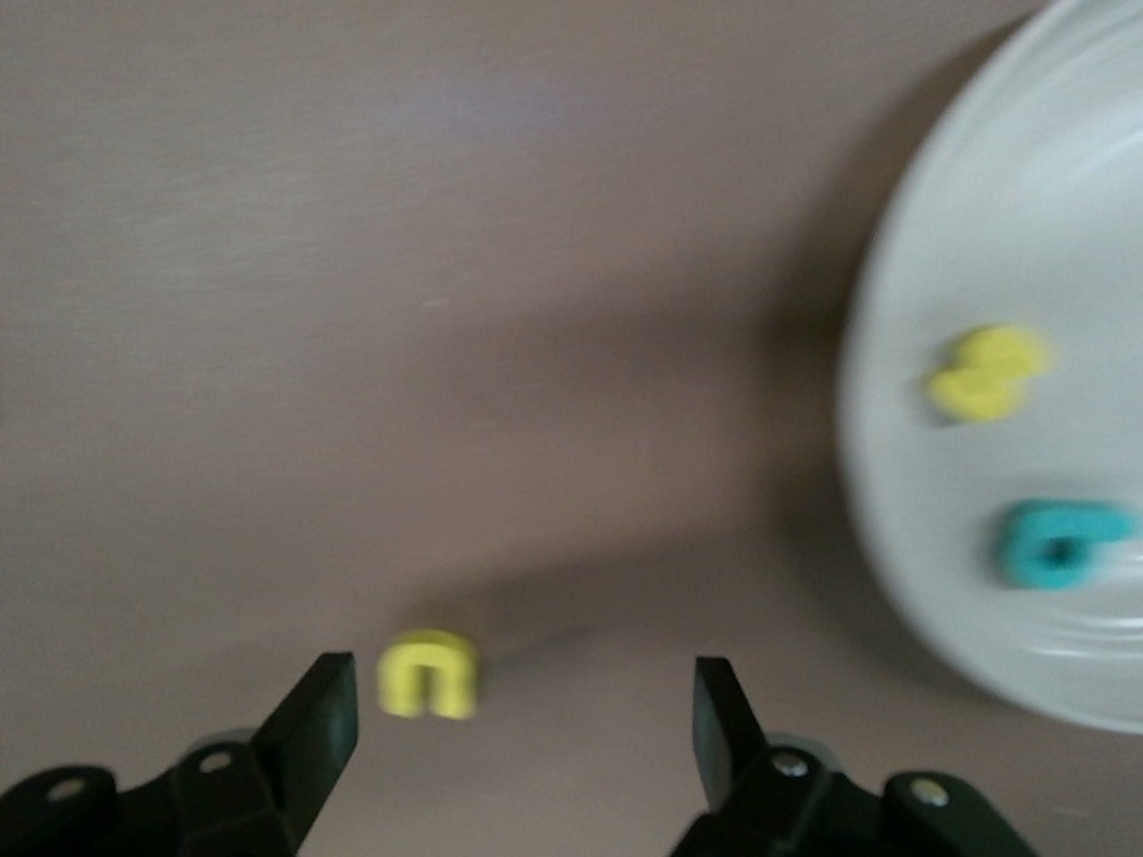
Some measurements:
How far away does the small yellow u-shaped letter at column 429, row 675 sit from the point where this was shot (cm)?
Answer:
20.3 cm
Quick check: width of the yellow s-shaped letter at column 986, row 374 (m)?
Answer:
0.028 m
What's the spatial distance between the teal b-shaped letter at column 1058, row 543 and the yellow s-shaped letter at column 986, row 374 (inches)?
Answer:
2.2 in
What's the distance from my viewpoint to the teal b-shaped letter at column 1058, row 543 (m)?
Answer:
0.189 m
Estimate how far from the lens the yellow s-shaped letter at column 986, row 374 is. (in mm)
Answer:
174 mm
